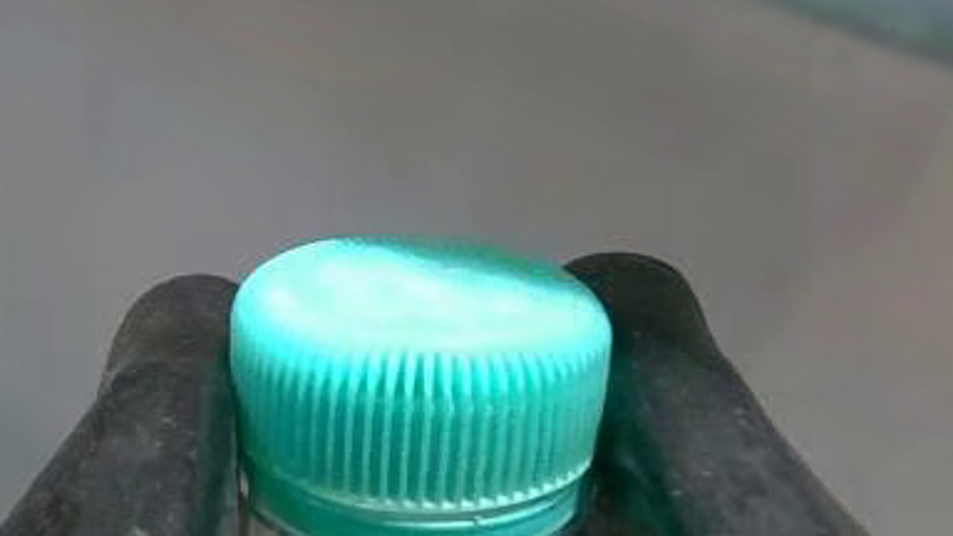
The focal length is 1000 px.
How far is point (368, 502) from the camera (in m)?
0.07
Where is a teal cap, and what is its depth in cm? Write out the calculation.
Location: (420, 378)
Opposite edges: (239, 404), (601, 404)
Span in the image = 601 - 239 = 362 px
Real span ≈ 2.6 cm
Distance = focal length · real span / span in the image = 1000 · 2.6 / 362 = 7.2 cm
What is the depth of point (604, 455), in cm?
7.2
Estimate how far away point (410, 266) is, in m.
0.08
